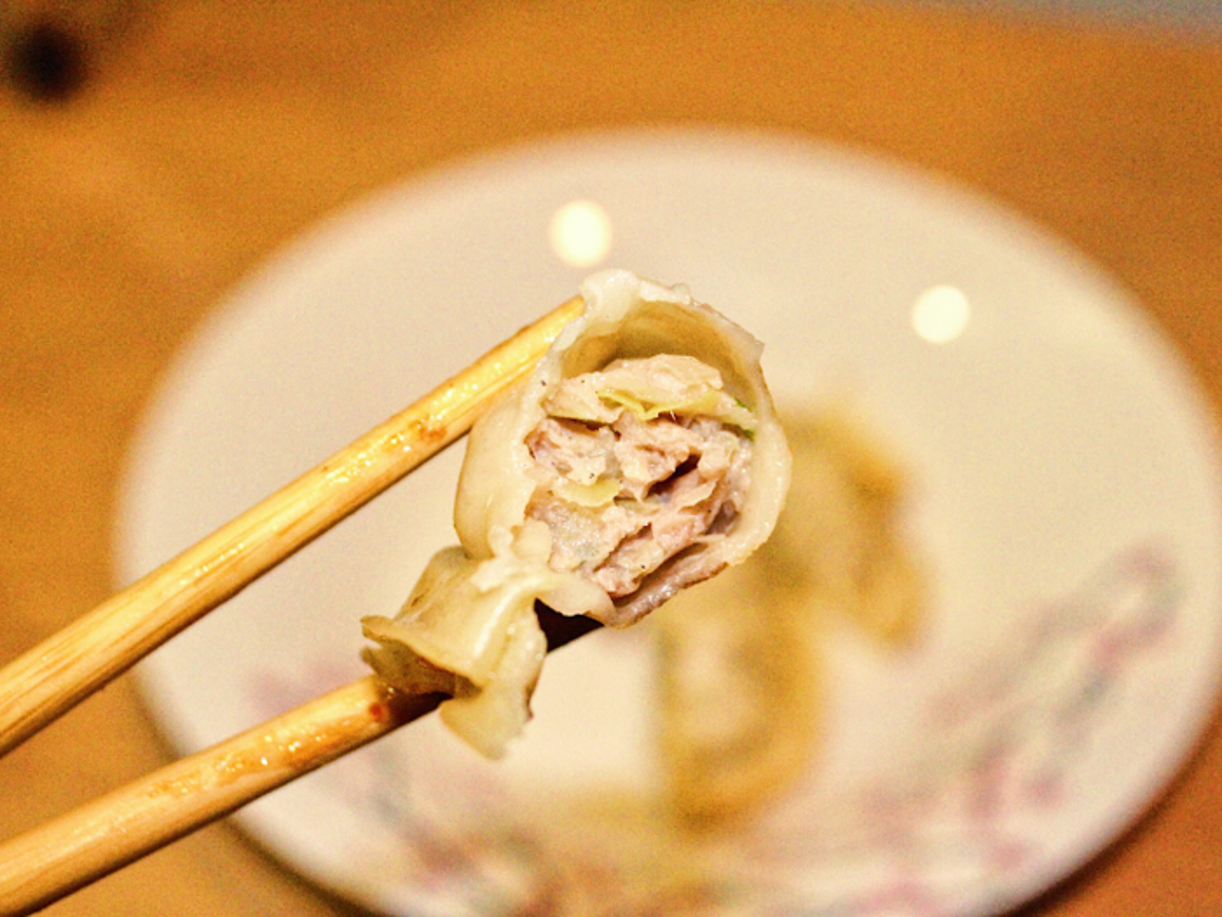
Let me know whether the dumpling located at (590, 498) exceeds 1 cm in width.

yes

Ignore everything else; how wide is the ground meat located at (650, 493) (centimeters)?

Roughly 2.1 cm.

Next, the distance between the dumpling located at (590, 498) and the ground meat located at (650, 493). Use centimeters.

Estimated: 0.7 cm.

